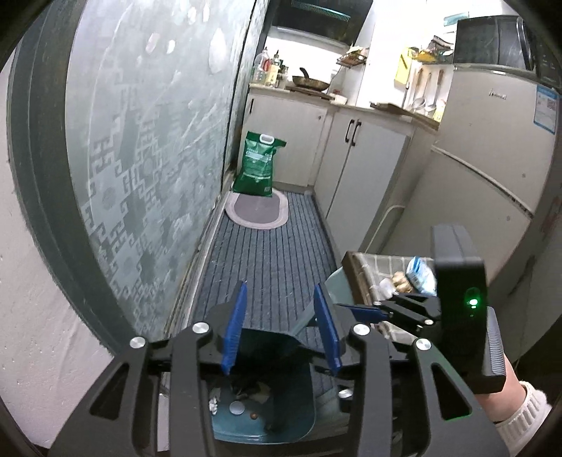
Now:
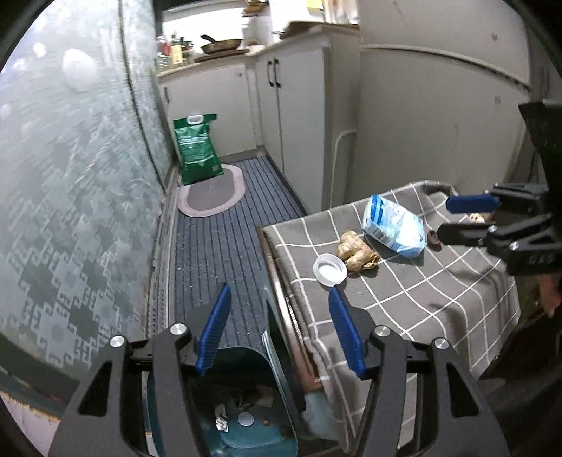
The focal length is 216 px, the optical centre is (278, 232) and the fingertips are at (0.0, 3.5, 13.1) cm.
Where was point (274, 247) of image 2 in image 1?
[361, 265]
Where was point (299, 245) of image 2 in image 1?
[372, 270]
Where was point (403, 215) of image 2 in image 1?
[428, 274]
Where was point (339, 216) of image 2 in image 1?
[394, 262]
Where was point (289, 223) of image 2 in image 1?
[367, 257]
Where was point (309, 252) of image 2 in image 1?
[376, 276]
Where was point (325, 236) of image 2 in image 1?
[384, 270]
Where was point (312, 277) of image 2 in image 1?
[379, 289]
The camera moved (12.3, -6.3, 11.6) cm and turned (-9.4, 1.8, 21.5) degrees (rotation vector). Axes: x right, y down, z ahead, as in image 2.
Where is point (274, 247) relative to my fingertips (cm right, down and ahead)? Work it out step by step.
Match in image 1: (361, 265)
Lens distortion: too large to triangulate
Depth by eye ≈ 20.6 cm
Right of the camera = (x - centre x) · depth / focal length = (274 - 278) · 20.6 / 216 = -0.4 cm
Down from the camera = (y - centre y) · depth / focal length = (247 - 232) · 20.6 / 216 = 1.4 cm
Offset = (right, down, depth) - fingertips = (-0.4, 1.4, 20.6) - (0.0, 3.5, 13.1) = (-0.4, -2.1, 7.5) cm
Between the fingers? no
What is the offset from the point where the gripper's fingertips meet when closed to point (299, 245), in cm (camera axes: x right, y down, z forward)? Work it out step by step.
Match in image 1: (372, 270)
Lens distortion: too large to triangulate
Depth by eye ≈ 21.2 cm
Right of the camera = (x - centre x) · depth / focal length = (299 - 278) · 21.2 / 216 = 2.1 cm
Down from the camera = (y - centre y) · depth / focal length = (245 - 232) · 21.2 / 216 = 1.3 cm
Offset = (right, down, depth) - fingertips = (2.1, 1.3, 21.2) - (0.0, 3.5, 13.1) = (2.1, -2.2, 8.1) cm
Between the fingers? no
